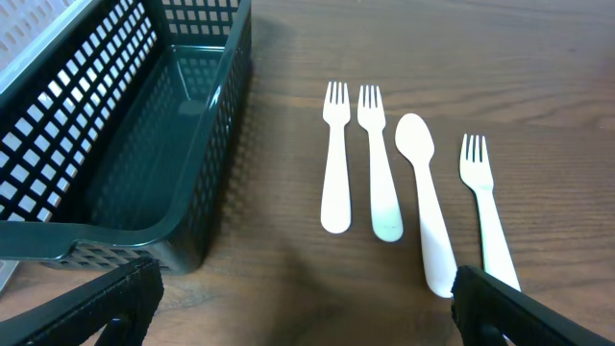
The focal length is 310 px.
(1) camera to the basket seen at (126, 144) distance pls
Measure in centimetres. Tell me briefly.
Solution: Its depth is about 27.1cm.
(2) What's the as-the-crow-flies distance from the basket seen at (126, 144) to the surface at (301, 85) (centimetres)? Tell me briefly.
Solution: About 17.7cm apart.
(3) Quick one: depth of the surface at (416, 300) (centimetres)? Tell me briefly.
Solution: It's about 20.1cm away.
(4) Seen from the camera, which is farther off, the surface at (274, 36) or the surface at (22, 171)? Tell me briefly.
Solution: The farther one is the surface at (274, 36).
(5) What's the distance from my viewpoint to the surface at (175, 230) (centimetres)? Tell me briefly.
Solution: I'd estimate 13.5cm.
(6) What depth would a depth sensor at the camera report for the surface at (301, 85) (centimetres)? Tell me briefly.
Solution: 33.0cm, roughly.
